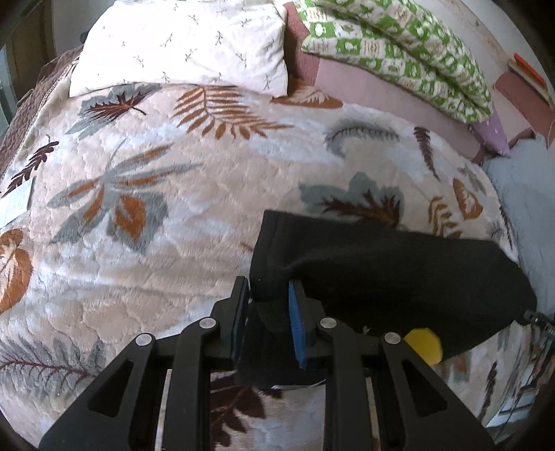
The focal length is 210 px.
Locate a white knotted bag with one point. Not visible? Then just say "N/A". N/A
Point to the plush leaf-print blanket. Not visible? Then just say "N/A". (156, 207)
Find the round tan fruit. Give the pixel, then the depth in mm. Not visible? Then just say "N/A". N/A
